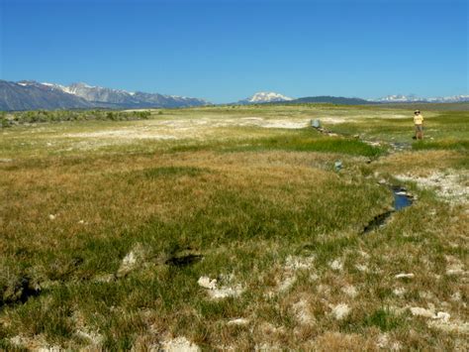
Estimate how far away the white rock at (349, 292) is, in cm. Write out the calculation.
Endpoints: (344, 286), (356, 295)
Physical size ≈ 32.8 cm
Size in pixels = sqrt((356 - 344)^2 + (295 - 286)^2) = 15 px
Focal length ≈ 390 px
Depth = focal length * physical size / size in pixels = 390 * 32.8 / 15 = 852.8 cm
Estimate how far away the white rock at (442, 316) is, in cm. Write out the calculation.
Endpoints: (435, 314), (450, 318)
Physical size ≈ 27.5 cm
Size in pixels = sqrt((450 - 435)^2 + (318 - 314)^2) = 16 px
Depth = focal length * physical size / size in pixels = 390 * 27.5 / 16 = 670.3 cm
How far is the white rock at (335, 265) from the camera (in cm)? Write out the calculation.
Endpoints: (328, 264), (343, 264)
Physical size ≈ 37.9 cm
Size in pixels = 343 - 328 = 15 px
Depth = focal length * physical size / size in pixels = 390 * 37.9 / 15 = 985.4 cm
